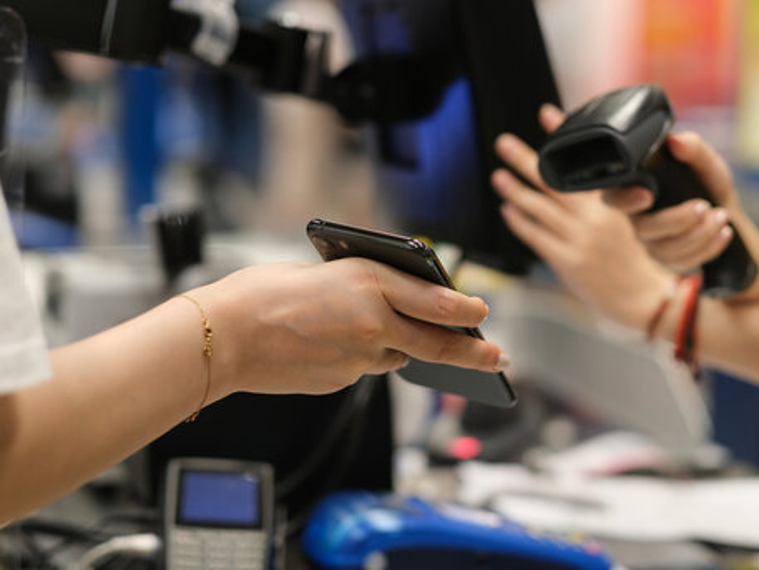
Jaw opening for the handheld barcode scanner seen at (636,160) (millimeters)? Tell me briefly. Probably around 70 millimeters.
dist the handheld barcode scanner seen at (636,160) to the thin gold bracelet seen at (205,353) (millimeters)? Answer in a sentence. That's roughly 304 millimeters.
The thin gold bracelet seen at (205,353), length end to end (millimeters)? Tell me briefly. Somewhere around 56 millimeters.
What's your best estimate of how long the black smartphone seen at (422,270) is (millimeters)? Answer in a sentence. I make the black smartphone seen at (422,270) about 127 millimeters.
